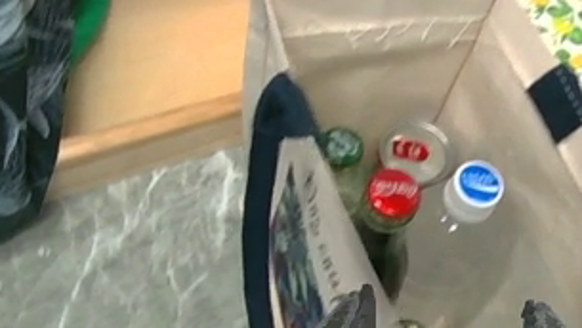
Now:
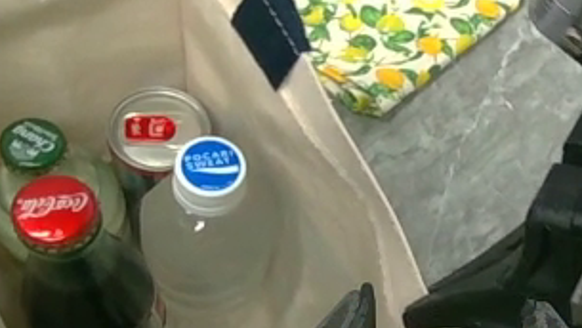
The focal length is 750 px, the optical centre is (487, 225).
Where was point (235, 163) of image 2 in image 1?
[496, 185]
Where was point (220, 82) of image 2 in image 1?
[479, 128]
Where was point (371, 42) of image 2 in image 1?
hidden
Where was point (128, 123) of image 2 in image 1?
[395, 143]
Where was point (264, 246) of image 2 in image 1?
[488, 255]
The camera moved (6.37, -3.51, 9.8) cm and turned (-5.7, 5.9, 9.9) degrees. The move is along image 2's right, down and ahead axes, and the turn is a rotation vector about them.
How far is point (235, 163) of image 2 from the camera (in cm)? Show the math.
Same point in image 1: (496, 185)
Lens distortion: small
With the camera's turn undone = (496, 185) rotated by (5.7, -5.9, -9.9) degrees = (405, 115)
Disparity in x = 405 - 235 = 170 px
Pixels from centre = 405 - 487 = -82 px
Depth = (focal length * move right - pixels from centre * move ahead) / disparity = (750 * 6.37 - (-82) * 9.8) / 170 = (4777.5 - (-803.6)) / 170 = 5581.1 / 170 = 32.8 cm
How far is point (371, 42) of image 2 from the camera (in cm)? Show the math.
Same point in image 1: hidden, so can't triangulate
Estimated depth: about 61.2 cm
